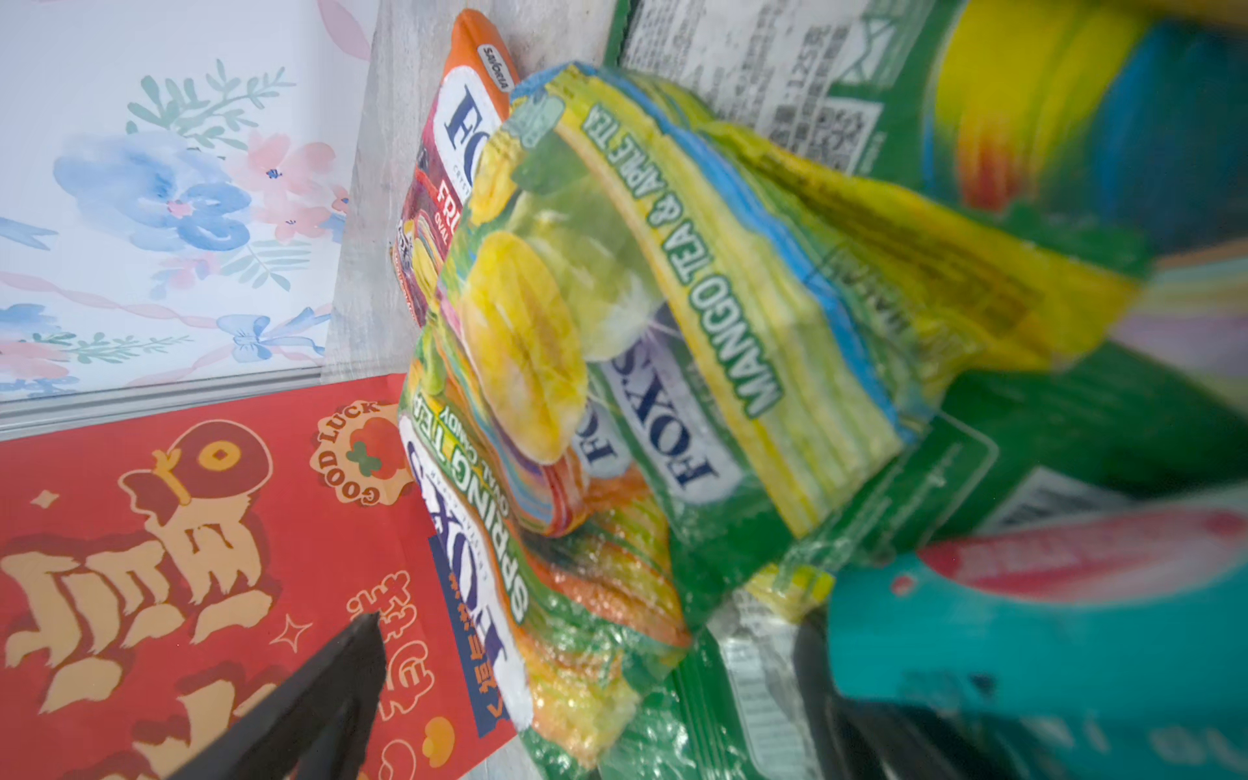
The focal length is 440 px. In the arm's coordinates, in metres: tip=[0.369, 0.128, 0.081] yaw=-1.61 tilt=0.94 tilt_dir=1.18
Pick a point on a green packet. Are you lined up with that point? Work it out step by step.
Green packet: at (1107, 434)
Going straight down, the gripper lands at: (585, 640)
Offset right in the image ≈ 0.065 m
Offset up in the image ≈ 0.053 m
Image right, in the arm's axes = (cos(yaw), sin(yaw)) = (cos(-1.61), sin(-1.61)) = (-0.039, -0.999)
Image up, in the arm's axes = (-sin(yaw), cos(yaw)) = (0.999, -0.039)
Move = offset right × image right + offset up × image up = 0.065 × (-0.039, -0.999) + 0.053 × (0.999, -0.039) = (0.050, -0.067) m
New position = tip + move = (0.369, 0.128) + (0.050, -0.067) = (0.419, 0.061) m
Length of the move = √(0.050² + (-0.067)²) = 0.084 m
Lined up (within 0.02 m)? 0.084 ≥ 0.02, so no
